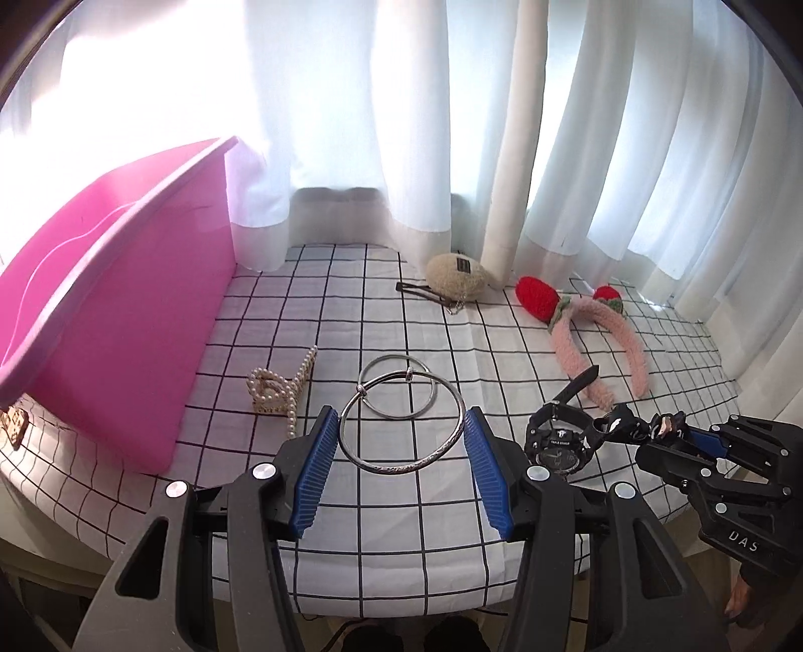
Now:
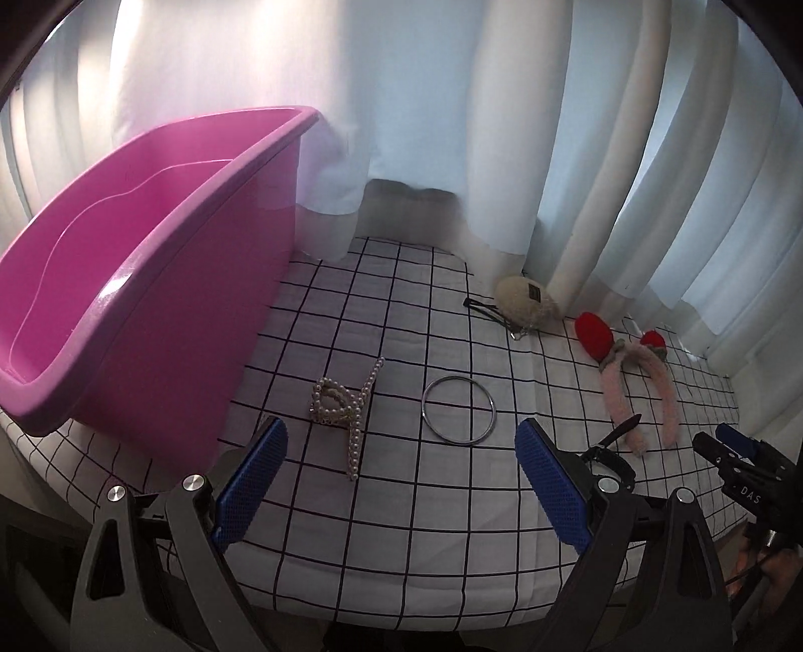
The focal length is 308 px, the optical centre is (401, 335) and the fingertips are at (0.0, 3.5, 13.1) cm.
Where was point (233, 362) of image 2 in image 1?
[184, 370]
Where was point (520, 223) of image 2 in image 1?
[435, 201]
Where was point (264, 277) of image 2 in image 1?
[207, 292]
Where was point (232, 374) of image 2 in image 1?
[185, 381]
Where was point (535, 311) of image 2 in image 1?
[466, 282]
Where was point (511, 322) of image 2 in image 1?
[445, 298]
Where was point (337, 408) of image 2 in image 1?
[275, 398]
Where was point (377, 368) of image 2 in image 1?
[309, 356]
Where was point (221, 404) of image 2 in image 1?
[178, 409]
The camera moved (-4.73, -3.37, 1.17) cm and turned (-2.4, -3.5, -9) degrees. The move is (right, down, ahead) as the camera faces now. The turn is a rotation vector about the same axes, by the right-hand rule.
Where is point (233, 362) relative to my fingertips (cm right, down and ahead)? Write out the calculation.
Match in image 1: (184, 370)
Lens distortion: too large to triangulate
Estimated depth ≈ 23.5 cm
Right of the camera ≈ -14.4 cm
Down from the camera ≈ 2.3 cm
Offset = (right, down, depth) - fingertips = (-14.4, 2.3, 23.5) - (0.0, 3.5, 13.1) = (-14.4, -1.2, 10.4) cm
Between the fingers? no
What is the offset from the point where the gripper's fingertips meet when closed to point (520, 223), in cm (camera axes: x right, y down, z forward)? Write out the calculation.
Match in image 1: (435, 201)
Lens distortion: too large to triangulate
Estimated depth ≈ 29.8 cm
Right of the camera ≈ 12.8 cm
Down from the camera ≈ -12.0 cm
Offset = (right, down, depth) - fingertips = (12.8, -12.0, 29.8) - (0.0, 3.5, 13.1) = (12.8, -15.5, 16.7) cm
Between the fingers? no
